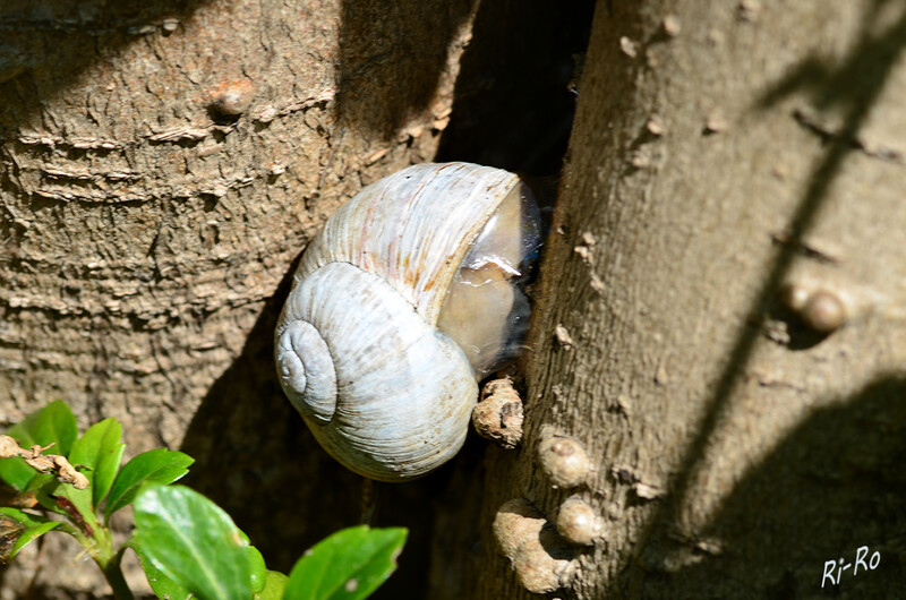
Query: how long the snail shell at <407, 315> is (cm)? Reply in plain English.
Result: 4.0 centimeters or so.
Query: Estimate the real-world distance between the green leaf at <93, 468> and the snail shell at <407, 315>. Report lengths in cm. Reply in plain English.
Result: About 4.3 centimeters, straight-line.
